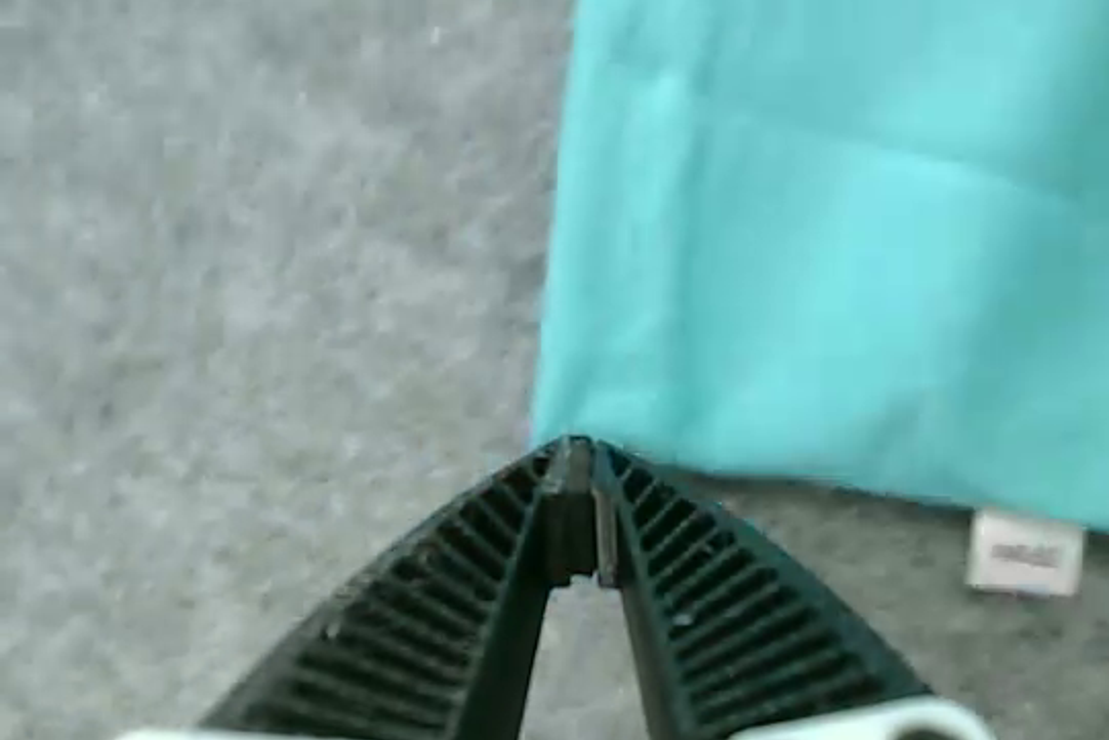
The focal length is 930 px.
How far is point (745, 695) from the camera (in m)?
0.081
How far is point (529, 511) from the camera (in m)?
0.109
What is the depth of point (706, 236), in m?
0.124
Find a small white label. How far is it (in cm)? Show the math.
Pixel: (1025, 552)
Edge pixels: (969, 547), (1081, 561)
Size in the image = sqrt((1081 - 969)^2 + (561 - 547)^2) = 113 px
Actual size ≈ 1.5 cm
Distance = focal length * actual size / size in the image = 930 * 1.5 / 113 = 12.3 cm
